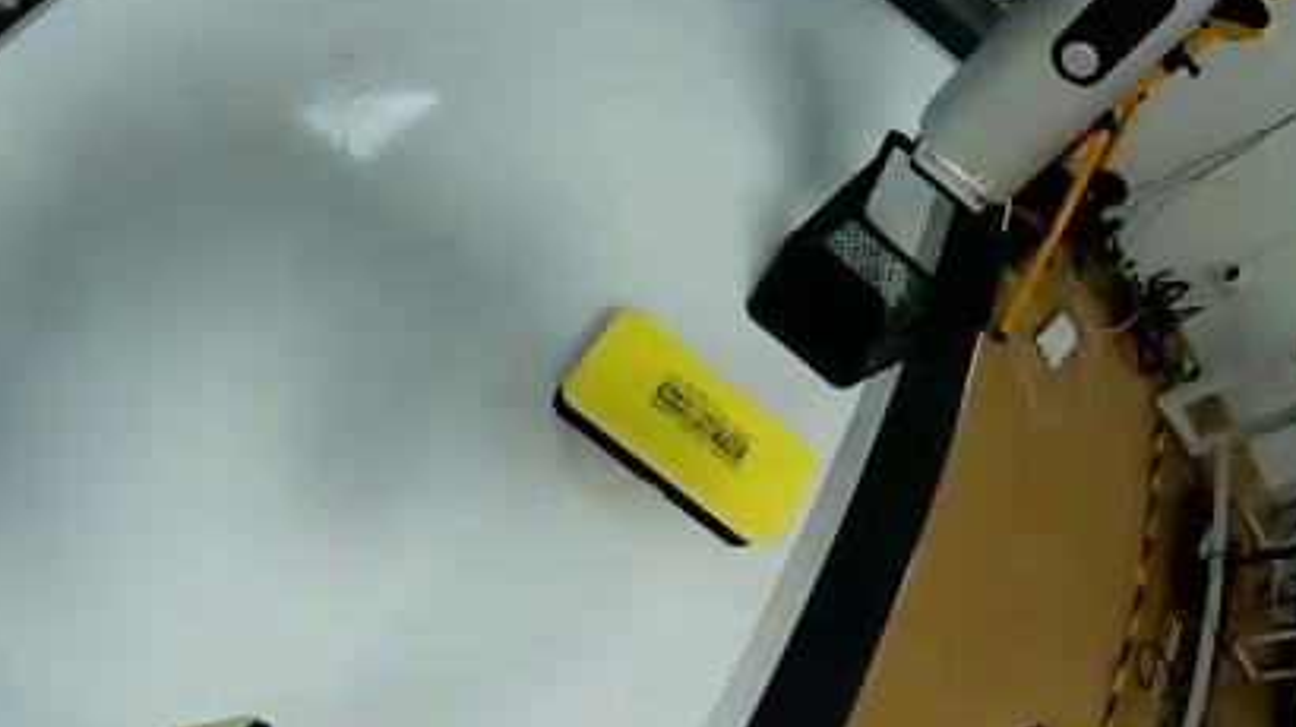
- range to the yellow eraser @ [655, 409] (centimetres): 27.0
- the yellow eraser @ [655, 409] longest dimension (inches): 4.4
